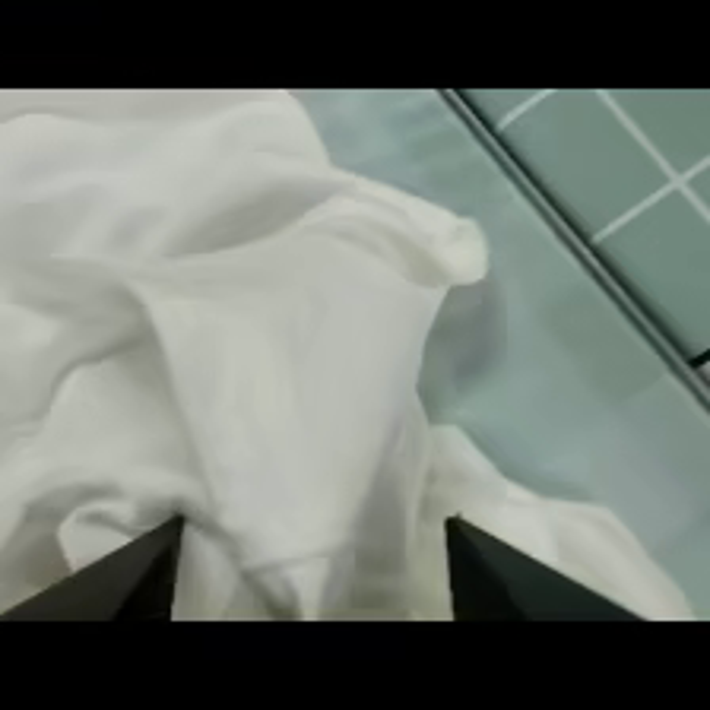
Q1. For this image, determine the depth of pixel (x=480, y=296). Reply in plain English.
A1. Estimated at 25.8 cm.

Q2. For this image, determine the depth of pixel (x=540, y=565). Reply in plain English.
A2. Estimated at 15.9 cm.

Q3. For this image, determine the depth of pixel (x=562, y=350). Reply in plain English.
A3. Estimated at 25.1 cm.

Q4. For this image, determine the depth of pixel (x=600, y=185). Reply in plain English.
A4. Estimated at 25.0 cm.

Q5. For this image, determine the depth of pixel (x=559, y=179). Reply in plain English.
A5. Estimated at 25.5 cm.

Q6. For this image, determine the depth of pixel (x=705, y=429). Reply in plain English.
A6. Estimated at 24.0 cm.

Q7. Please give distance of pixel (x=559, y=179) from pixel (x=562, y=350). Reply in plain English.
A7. It comes to 6.1 cm.

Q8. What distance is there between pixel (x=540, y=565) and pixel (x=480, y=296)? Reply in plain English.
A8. 12.3 cm or so.

